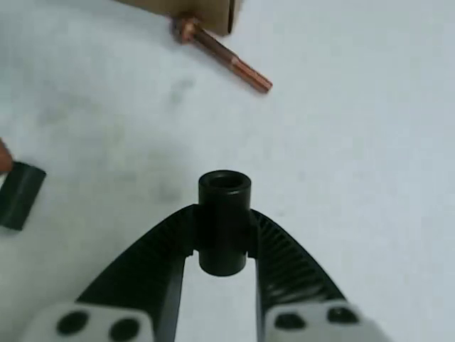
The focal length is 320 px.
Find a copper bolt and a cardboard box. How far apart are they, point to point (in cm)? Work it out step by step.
Copper bolt: pixel (188, 31), depth ≈ 21.7 cm
Cardboard box: pixel (217, 14), depth ≈ 21.8 cm
Offset in the image plane ≈ 2.2 cm
Depth offset = 21.8 - 21.7 = 0.1 cm
Total distance = √(offset in the image plane² + depth offset²) = √(2.2² + 0.1²) = 2.2 cm
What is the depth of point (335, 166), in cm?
20.6
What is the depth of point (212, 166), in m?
0.200
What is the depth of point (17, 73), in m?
0.210
